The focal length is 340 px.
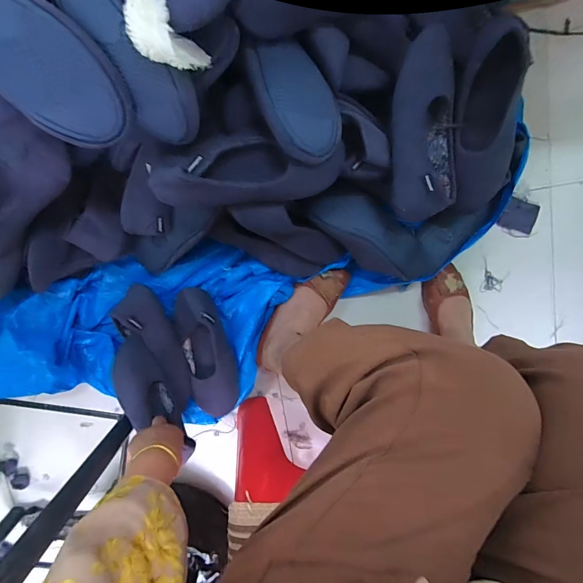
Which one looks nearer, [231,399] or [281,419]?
[231,399]

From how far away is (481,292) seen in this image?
28.04 inches

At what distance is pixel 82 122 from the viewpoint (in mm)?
356

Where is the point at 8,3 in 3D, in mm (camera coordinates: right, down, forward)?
(-252, -257, 301)

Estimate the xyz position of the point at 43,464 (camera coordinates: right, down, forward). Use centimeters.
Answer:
(-54.6, 38.2, 74.4)

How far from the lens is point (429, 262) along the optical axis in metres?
0.620

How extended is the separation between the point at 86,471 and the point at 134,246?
0.341m

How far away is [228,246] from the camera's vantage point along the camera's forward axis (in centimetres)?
62.7

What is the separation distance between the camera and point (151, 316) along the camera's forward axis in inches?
23.81

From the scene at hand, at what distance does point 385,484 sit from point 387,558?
0.047m

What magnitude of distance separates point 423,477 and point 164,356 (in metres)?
0.499

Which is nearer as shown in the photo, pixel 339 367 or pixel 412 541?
pixel 412 541

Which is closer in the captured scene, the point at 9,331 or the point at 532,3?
the point at 9,331

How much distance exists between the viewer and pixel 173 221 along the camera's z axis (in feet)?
1.717

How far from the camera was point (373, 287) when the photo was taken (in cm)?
67.5

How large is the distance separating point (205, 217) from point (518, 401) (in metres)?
0.444

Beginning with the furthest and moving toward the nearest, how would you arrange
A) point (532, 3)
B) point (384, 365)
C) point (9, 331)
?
1. point (532, 3)
2. point (9, 331)
3. point (384, 365)

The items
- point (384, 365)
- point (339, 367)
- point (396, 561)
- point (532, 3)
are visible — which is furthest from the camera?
point (532, 3)

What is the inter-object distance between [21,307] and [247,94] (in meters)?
0.532

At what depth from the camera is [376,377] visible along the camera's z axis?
0.309 m

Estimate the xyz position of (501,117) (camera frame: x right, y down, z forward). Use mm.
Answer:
(301, -249, 483)

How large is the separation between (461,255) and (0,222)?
779 millimetres

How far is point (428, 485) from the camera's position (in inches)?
9.78
